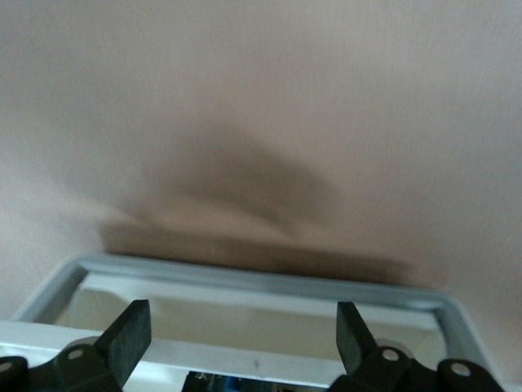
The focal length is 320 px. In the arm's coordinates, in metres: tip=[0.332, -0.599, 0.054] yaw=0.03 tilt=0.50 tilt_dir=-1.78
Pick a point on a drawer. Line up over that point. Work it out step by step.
Drawer: at (261, 282)
Going straight down, the gripper lands at: (243, 319)
Error right in the image ≈ 0.002 m
Error up in the image ≈ -0.025 m (as if seen from straight overhead; perspective puts the point's pixel above the landing spot)
Image right, in the arm's axes = (cos(yaw), sin(yaw)) = (cos(0.03), sin(0.03)) = (1.000, 0.030)
Image up, in the arm's axes = (-sin(yaw), cos(yaw)) = (-0.030, 1.000)
Move = error right × image right + error up × image up = 0.002 × (1.000, 0.030) + (-0.025) × (-0.030, 1.000) = (0.003, -0.025) m
New position = tip + move = (0.332, -0.599) + (0.003, -0.025) = (0.335, -0.624) m
Distance to move = √(0.003² + (-0.025)²) = 0.025 m
Lined up before the move (within 0.02 m)? 0.025 ≥ 0.02, so no
